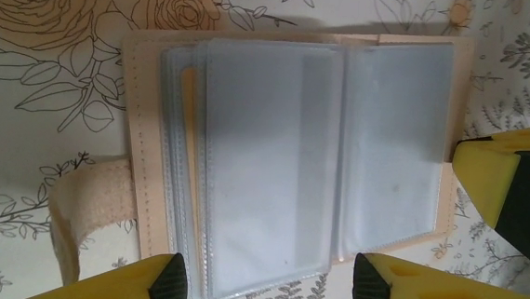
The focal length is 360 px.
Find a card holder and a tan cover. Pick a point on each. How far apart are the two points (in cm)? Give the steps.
Card holder: pixel (312, 145), depth ≈ 14.2 cm
Tan cover: pixel (72, 224), depth ≈ 11.6 cm
Offset in the image plane ≈ 8.4 cm
Depth offset = 14.2 - 11.6 = 2.6 cm
Distance = √(offset in the image plane² + depth offset²) = √(8.4² + 2.6²) = 8.8 cm
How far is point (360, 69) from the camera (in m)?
0.148
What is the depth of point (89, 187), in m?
0.116
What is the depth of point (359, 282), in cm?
9.0
